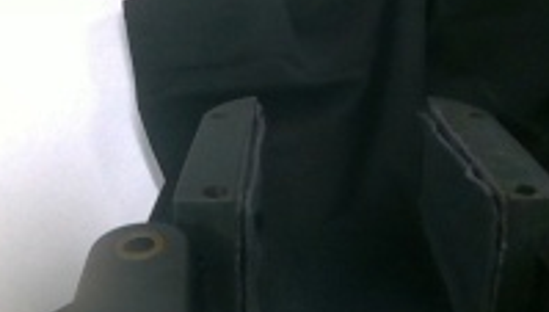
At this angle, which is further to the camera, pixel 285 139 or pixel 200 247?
pixel 285 139

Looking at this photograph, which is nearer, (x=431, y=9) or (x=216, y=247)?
(x=216, y=247)

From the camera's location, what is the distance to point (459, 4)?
0.156 meters

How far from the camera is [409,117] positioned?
130mm

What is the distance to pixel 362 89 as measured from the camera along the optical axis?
0.138 m

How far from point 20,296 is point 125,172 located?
0.035 metres

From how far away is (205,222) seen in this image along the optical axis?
7.3 cm

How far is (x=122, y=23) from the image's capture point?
0.556 ft

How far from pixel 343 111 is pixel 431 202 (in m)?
0.046

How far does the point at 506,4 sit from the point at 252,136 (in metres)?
0.099

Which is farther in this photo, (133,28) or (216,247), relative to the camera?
(133,28)

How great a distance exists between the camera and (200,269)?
0.073 metres

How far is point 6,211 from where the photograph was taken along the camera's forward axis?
0.143 m

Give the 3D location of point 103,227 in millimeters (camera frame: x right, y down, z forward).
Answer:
(-39, 16, 140)

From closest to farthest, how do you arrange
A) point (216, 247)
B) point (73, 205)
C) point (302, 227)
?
point (216, 247) < point (302, 227) < point (73, 205)

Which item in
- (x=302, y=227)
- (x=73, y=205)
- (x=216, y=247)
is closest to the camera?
(x=216, y=247)

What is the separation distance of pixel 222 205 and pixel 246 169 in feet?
0.034

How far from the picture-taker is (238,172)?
8.0 centimetres

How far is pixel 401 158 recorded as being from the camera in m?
0.124

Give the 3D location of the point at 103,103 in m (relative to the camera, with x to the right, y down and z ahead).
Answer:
(-0.044, -0.014, 0.156)

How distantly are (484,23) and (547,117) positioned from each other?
0.107 feet

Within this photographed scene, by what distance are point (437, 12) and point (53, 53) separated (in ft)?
0.343

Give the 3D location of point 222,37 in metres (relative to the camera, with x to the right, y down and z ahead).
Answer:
(-0.013, -0.031, 0.154)
